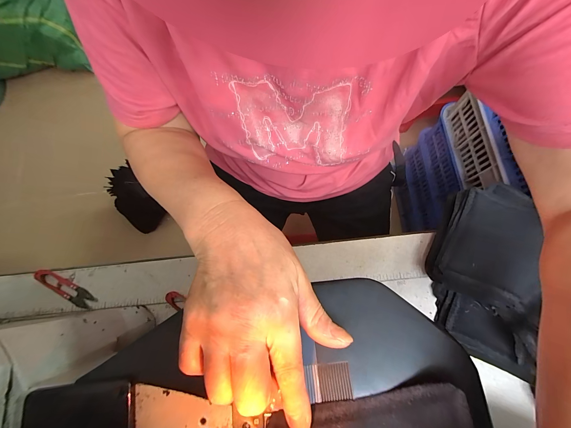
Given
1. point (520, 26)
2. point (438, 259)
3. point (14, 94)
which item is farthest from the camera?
point (14, 94)

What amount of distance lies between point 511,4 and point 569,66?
0.05 m

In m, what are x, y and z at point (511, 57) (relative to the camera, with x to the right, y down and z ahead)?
(0.147, -0.102, 0.163)

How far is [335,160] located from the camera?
321 mm

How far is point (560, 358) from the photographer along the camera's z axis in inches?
5.55

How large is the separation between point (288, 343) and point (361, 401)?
0.07 meters

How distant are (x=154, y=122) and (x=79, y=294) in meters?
0.29

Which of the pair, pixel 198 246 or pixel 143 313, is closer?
pixel 198 246

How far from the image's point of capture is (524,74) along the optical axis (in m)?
0.16

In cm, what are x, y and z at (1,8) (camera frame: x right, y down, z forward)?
(-118.1, -85.2, 104.0)

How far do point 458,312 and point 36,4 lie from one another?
1.90m

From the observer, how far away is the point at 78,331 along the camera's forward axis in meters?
0.25

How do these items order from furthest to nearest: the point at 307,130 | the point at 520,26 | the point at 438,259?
the point at 438,259 → the point at 307,130 → the point at 520,26

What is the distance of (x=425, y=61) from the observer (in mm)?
180

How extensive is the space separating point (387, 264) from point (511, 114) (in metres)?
0.25

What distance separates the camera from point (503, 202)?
1.141 ft

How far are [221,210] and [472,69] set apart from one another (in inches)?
9.15

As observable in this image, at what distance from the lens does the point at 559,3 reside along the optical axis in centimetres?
13.3

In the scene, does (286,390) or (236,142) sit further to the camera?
(236,142)

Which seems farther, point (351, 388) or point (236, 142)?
point (236, 142)

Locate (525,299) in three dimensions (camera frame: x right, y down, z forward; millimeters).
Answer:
(277, 98, 289)

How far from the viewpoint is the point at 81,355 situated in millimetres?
238

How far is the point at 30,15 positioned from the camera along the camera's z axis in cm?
111.7
